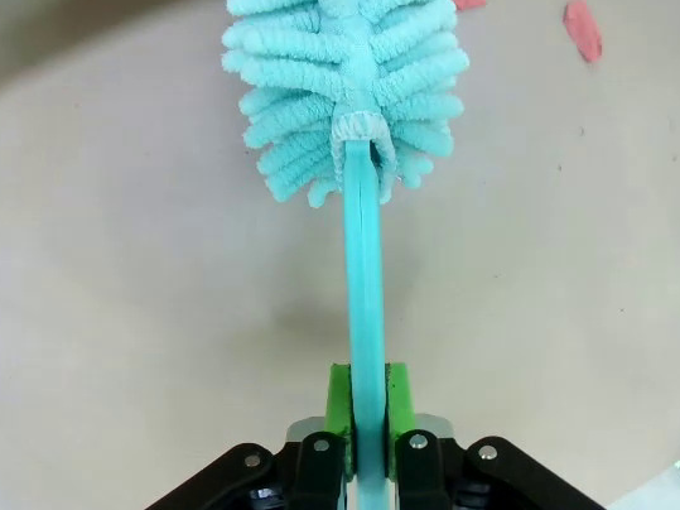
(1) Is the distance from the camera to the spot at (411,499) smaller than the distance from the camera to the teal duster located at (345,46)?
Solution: yes
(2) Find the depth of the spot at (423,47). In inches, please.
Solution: 5.0
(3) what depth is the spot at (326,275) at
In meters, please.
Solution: 0.229
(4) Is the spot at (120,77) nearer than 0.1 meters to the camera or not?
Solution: no
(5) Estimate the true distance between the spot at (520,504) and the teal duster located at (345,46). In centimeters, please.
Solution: 12.7
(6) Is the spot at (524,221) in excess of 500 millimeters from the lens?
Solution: no
